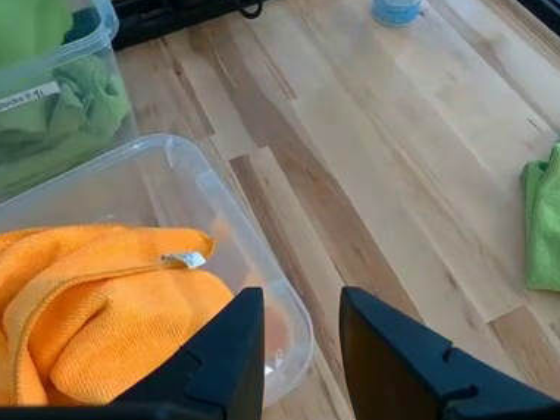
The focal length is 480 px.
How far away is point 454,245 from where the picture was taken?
16.97 inches

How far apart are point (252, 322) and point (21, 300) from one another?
227 mm

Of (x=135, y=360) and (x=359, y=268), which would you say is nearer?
(x=135, y=360)

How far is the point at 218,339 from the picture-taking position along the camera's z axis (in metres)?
0.08

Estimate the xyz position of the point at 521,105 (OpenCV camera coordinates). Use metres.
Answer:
(0.252, -0.110, 0.513)

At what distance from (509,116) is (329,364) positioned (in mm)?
321

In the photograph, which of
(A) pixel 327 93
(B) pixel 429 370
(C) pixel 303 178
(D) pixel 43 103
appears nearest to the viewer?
(B) pixel 429 370

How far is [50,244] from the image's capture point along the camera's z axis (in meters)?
0.30

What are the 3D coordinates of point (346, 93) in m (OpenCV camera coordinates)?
(0.072, -0.128, 0.536)

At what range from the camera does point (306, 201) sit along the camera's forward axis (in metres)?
0.46

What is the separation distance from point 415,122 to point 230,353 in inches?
18.67

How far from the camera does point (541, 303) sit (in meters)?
0.40

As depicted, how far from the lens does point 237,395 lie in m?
0.06

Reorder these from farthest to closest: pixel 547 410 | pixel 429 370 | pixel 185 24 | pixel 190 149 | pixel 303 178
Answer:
1. pixel 185 24
2. pixel 303 178
3. pixel 190 149
4. pixel 429 370
5. pixel 547 410

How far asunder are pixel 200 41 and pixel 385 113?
248mm

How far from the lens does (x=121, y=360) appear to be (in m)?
0.25

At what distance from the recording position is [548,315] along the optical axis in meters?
0.39

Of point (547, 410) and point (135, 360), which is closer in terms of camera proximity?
point (547, 410)

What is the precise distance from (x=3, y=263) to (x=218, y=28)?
1.396ft

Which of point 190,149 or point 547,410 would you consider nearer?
point 547,410

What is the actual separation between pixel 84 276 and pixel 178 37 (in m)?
0.42

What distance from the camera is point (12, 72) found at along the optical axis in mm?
360

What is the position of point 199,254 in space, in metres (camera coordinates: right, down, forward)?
(-0.055, 0.030, 0.321)
